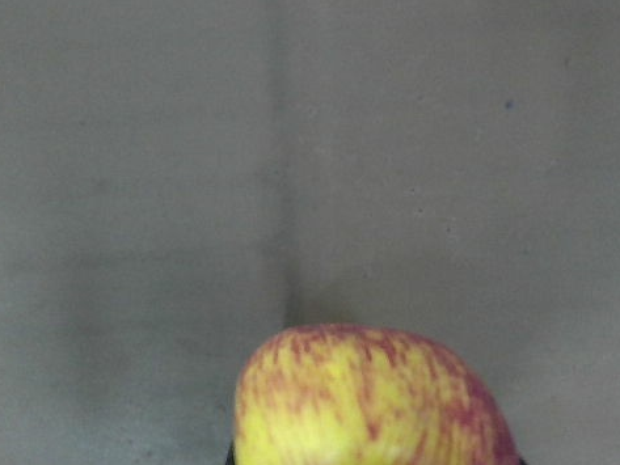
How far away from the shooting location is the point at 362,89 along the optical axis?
0.549 feet

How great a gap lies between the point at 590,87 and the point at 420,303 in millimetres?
76

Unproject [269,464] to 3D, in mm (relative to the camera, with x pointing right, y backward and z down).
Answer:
(-8, -119, 45)

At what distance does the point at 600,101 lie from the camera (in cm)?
16.6

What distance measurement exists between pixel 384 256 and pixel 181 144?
0.065 meters

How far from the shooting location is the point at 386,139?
0.554 feet

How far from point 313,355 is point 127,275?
0.231 feet

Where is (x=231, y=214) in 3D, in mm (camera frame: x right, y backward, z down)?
(-22, -172, -5)

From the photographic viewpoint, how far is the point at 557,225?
0.560 ft

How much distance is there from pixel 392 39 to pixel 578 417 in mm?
121

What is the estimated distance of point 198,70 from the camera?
16.8 centimetres

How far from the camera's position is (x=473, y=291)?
173mm

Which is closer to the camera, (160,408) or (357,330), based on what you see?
(357,330)

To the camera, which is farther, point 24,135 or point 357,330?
point 24,135

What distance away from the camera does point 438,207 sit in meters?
0.171

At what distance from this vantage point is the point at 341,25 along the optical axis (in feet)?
0.543

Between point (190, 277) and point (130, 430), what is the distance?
5.0 cm

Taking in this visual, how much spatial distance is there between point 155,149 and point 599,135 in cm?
12.3

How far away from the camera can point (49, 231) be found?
174 mm

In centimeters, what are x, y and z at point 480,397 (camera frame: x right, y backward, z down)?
(3.7, -13.1, 3.6)
